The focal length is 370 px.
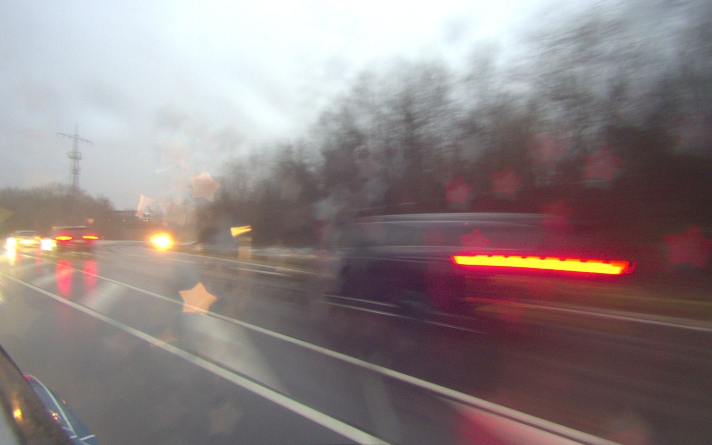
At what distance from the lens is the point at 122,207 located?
44659mm

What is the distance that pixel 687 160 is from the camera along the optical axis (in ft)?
33.7

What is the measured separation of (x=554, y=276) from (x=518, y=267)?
424 millimetres

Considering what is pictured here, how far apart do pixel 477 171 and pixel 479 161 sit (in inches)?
33.8

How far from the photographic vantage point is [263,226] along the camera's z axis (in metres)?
27.4

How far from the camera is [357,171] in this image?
20.4 m

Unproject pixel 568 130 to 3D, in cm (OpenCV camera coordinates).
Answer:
(691, -280, 1171)

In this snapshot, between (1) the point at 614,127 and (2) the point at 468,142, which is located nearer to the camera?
(1) the point at 614,127

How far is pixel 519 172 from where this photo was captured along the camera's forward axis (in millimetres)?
13534

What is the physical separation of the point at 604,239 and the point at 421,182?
1460cm

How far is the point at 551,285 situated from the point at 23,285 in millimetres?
12611

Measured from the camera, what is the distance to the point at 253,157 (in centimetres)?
2806

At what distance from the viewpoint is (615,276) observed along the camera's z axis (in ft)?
11.6

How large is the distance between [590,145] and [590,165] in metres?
1.36

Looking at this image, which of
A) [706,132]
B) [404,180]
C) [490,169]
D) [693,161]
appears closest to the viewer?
[693,161]

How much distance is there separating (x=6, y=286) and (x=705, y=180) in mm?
20942

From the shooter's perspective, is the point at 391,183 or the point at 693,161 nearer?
the point at 693,161

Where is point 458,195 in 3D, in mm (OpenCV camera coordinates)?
(4610, -1084, 15775)

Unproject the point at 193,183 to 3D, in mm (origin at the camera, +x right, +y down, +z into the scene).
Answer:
(-17247, -4027, 40539)

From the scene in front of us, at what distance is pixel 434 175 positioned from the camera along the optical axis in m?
16.6

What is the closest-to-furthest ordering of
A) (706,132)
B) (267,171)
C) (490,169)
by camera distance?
1. (706,132)
2. (490,169)
3. (267,171)

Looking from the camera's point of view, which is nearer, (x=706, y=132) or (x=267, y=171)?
(x=706, y=132)

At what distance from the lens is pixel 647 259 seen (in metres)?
3.38
